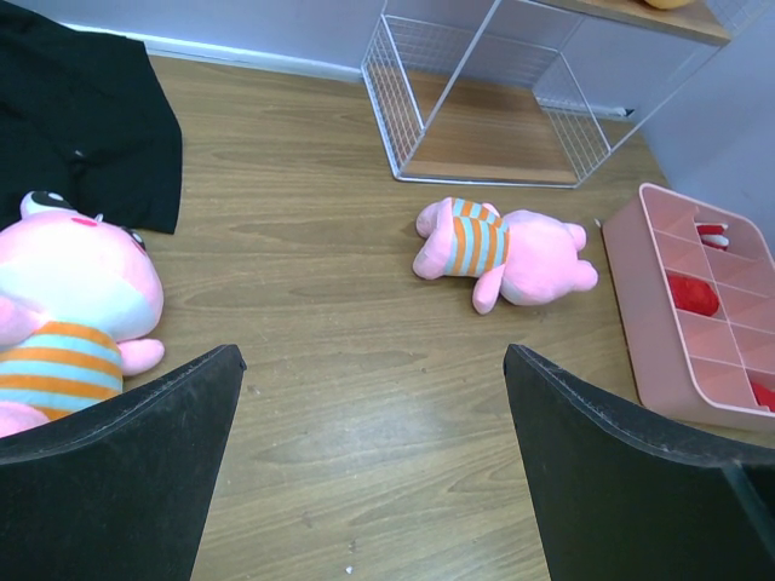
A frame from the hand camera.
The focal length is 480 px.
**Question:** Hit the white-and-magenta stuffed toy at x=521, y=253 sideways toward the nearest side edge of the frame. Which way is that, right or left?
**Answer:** right

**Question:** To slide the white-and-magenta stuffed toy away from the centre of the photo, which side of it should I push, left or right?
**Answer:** left

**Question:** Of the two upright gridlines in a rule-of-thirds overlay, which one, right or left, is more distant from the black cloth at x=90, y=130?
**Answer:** right

